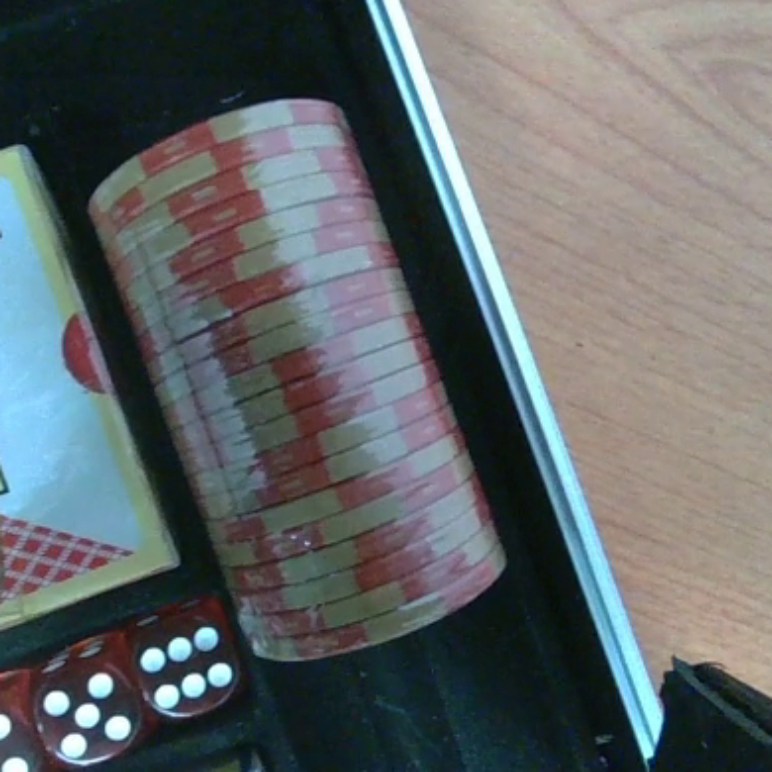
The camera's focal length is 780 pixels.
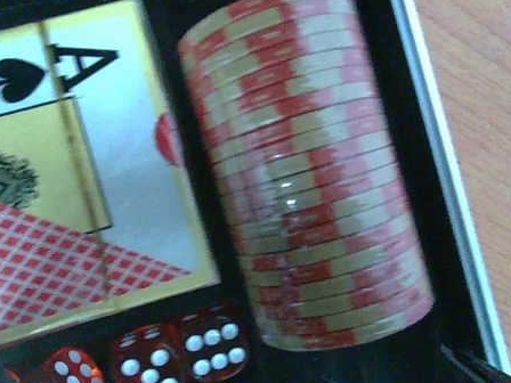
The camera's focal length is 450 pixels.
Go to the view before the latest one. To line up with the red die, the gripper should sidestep left.
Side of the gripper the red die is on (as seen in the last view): left
